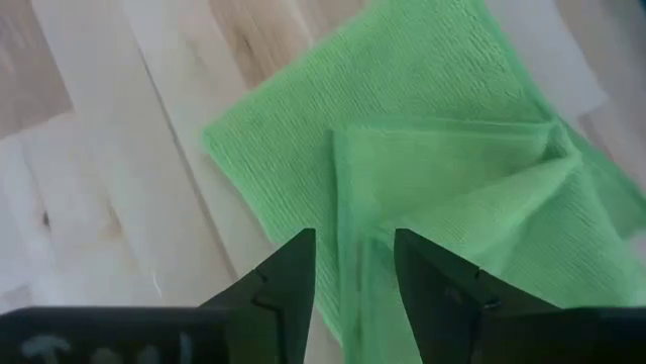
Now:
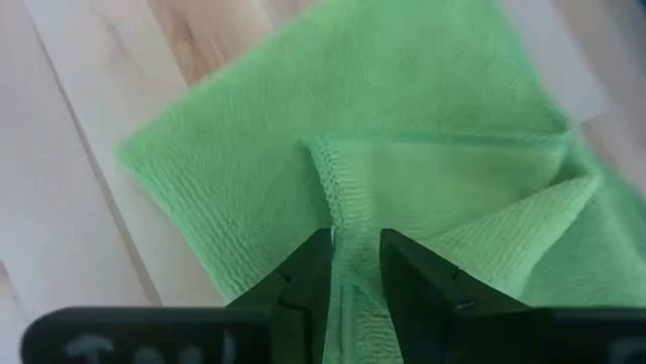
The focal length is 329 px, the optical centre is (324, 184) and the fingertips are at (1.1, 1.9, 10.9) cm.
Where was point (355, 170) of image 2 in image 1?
[370, 152]
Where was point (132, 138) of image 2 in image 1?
[209, 126]
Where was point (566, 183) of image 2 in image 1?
[548, 163]
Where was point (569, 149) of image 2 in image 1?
[553, 134]
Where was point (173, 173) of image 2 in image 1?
[238, 152]
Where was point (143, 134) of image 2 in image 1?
[217, 123]
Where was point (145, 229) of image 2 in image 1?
[218, 198]
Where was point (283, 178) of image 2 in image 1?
[319, 158]
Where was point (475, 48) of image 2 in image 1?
[472, 51]
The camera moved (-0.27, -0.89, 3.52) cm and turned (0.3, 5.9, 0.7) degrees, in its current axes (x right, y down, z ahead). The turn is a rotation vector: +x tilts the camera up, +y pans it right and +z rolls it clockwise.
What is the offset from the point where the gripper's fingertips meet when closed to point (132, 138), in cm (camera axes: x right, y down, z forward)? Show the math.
In image 1: (209, 126)
Lens distortion: small
Without the rotation = (209, 126) rotated by (-0.3, -5.9, -0.7) degrees = (169, 127)
Shift in x = 169 - 132 = 37 px
Pixels from centre = 169 - 324 = -155 px
Depth = (focal length * move right - pixels from centre * move ahead) / shift = (329 * (-0.27) - (-155) * 3.52) / 37 = (-88.83 - (-545.6)) / 37 = 456.77 / 37 = 12.3 cm
Right of the camera = (x - centre x) * depth / focal length = (132 - 324) * 12.3 / 329 = -7.2 cm
Down from the camera = (y - centre y) * depth / focal length = (138 - 184) * 12.3 / 329 = -1.7 cm
Offset = (right, down, depth) - fingertips = (-7.2, -1.7, 12.3) - (1.1, 1.9, 10.9) = (-8.3, -3.6, 1.4) cm
Is that point where the fingertips would close? no
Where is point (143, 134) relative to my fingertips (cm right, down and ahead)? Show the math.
In image 1: (217, 123)
Lens distortion: small
Without the rotation = (217, 123) rotated by (-0.3, -5.9, -0.7) degrees = (177, 124)
Shift in x = 177 - 143 = 34 px
Pixels from centre = 177 - 324 = -147 px
Depth = (focal length * move right - pixels from centre * move ahead) / shift = (329 * (-0.27) - (-147) * 3.52) / 34 = (-88.83 - (-517.44)) / 34 = 428.61 / 34 = 12.6 cm
Right of the camera = (x - centre x) * depth / focal length = (143 - 324) * 12.6 / 329 = -6.9 cm
Down from the camera = (y - centre y) * depth / focal length = (134 - 184) * 12.6 / 329 = -1.9 cm
Offset = (right, down, depth) - fingertips = (-6.9, -1.9, 12.6) - (1.1, 1.9, 10.9) = (-8.0, -3.8, 1.7) cm
Is that point where the fingertips would close? no
